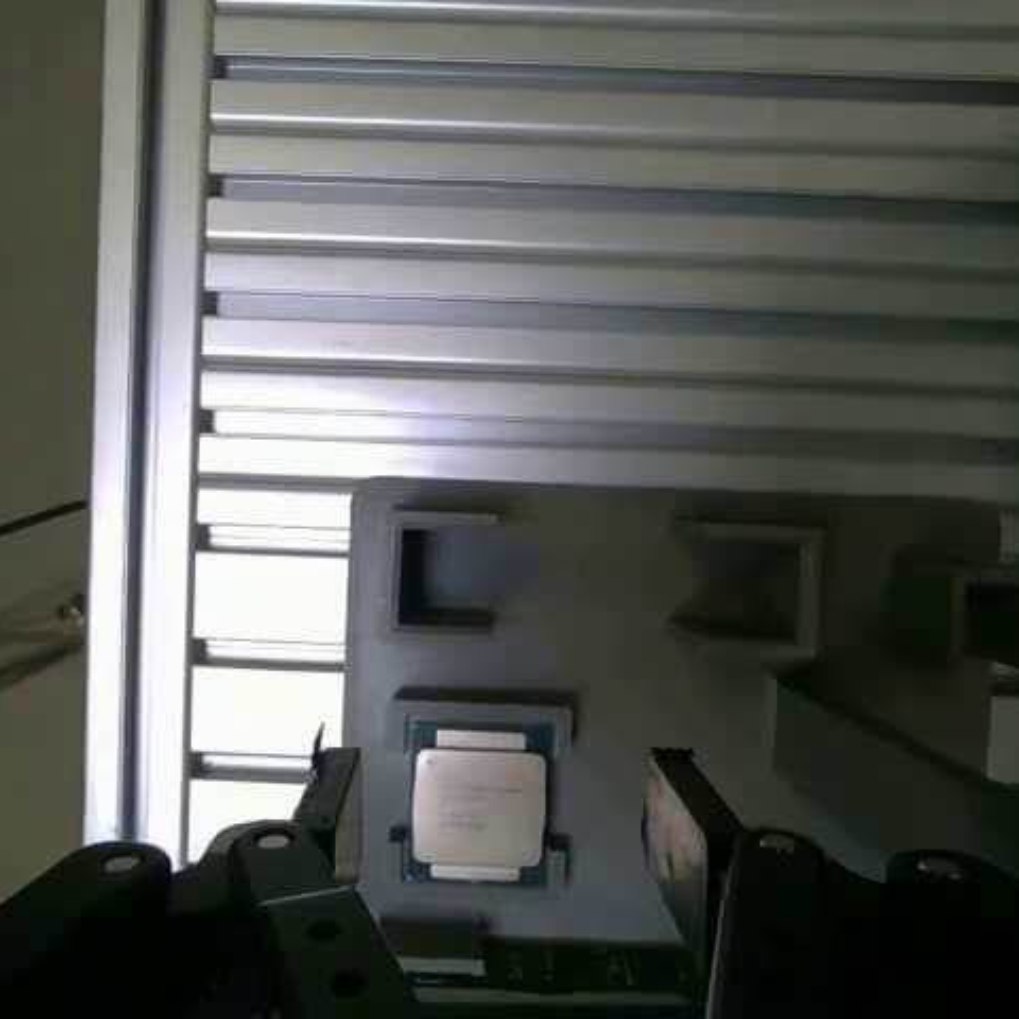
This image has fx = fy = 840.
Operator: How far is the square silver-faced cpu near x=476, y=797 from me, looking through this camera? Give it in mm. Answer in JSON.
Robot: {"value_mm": 268}
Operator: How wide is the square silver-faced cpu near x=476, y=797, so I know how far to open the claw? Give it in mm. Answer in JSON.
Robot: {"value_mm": 42}
